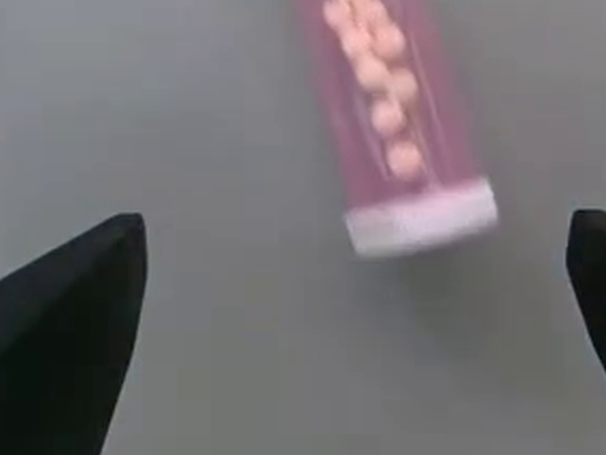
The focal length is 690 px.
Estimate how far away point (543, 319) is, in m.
0.141
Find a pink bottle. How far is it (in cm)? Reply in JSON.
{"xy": [428, 220], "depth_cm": 11.8}
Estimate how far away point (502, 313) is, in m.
0.141
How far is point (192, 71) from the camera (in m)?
0.147
